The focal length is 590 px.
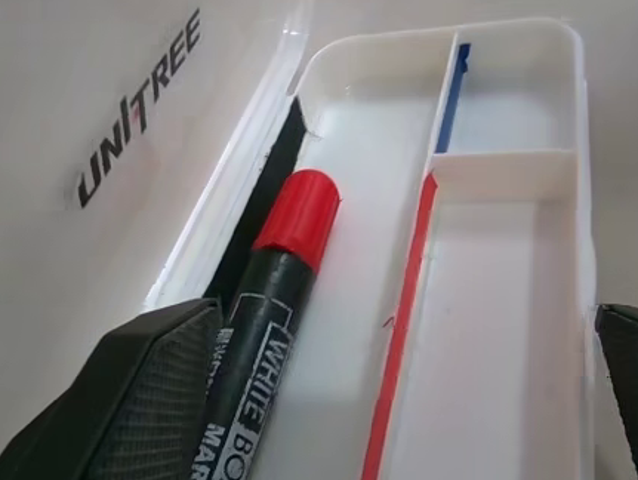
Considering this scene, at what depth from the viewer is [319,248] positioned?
0.488ft

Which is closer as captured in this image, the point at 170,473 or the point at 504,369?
the point at 170,473

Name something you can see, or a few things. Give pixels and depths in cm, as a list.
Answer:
- red marker (246,378): 12.2 cm

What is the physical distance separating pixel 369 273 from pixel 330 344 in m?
0.02

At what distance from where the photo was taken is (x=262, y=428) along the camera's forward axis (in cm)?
12.2

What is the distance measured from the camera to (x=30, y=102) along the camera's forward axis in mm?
80

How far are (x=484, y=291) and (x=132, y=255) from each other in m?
0.08

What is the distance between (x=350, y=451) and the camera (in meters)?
0.12

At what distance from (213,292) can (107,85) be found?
5.8cm

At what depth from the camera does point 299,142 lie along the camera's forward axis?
184 mm

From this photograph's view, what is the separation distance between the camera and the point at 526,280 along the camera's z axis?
0.13 m

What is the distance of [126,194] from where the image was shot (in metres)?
0.12

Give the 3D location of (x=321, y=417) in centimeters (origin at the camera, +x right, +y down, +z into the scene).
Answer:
(0.1, 3.9, 12.5)

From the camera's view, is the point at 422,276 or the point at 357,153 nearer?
the point at 422,276

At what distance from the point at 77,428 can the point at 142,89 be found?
0.07m

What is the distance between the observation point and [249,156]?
165 mm

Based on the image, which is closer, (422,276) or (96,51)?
(96,51)

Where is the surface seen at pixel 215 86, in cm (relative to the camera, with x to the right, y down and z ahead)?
(-2.4, -3.6, 14.5)
